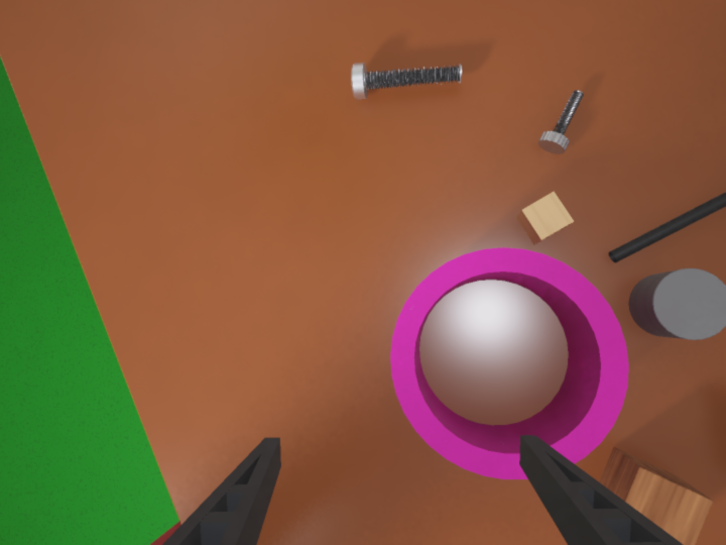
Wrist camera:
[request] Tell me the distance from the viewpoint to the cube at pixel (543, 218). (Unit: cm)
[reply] 21.9 centimeters
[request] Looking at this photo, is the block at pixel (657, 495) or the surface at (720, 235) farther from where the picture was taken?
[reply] The surface at (720, 235)
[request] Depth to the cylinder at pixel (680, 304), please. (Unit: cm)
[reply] 19.7 centimeters
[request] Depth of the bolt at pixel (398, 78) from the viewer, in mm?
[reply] 245 millimeters
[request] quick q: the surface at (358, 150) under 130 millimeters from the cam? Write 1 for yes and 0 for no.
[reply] 0
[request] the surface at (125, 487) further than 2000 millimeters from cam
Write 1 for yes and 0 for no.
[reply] 0
